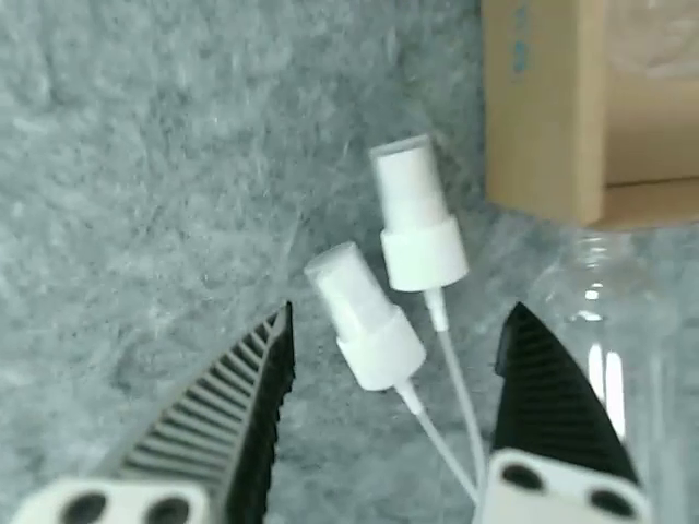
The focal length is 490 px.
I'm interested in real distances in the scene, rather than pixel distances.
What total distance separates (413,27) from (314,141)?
0.133 ft

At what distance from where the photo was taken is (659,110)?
0.471 ft

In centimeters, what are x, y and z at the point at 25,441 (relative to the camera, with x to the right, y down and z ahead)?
(-10.6, 5.8, 16.1)

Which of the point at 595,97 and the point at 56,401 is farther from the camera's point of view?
the point at 56,401

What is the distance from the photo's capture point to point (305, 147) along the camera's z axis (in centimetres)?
14.1

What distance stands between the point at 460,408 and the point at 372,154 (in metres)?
0.088

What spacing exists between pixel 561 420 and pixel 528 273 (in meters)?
0.072

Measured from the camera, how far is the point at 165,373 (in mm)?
156

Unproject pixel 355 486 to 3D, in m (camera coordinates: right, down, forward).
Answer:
(0.002, 0.076, 0.170)

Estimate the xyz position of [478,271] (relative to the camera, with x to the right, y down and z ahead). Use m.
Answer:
(0.040, 0.002, 0.153)

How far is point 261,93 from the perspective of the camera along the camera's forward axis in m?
0.137

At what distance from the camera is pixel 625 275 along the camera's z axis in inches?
6.01

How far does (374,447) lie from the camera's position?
0.545 feet

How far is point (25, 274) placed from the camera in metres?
0.146

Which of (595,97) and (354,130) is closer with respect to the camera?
(595,97)

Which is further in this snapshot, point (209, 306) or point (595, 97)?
point (209, 306)

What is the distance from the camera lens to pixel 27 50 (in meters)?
0.131

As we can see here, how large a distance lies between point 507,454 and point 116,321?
12.1 cm

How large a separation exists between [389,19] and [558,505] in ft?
0.397

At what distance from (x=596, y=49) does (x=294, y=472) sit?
5.84 inches

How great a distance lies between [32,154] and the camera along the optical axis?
137 mm
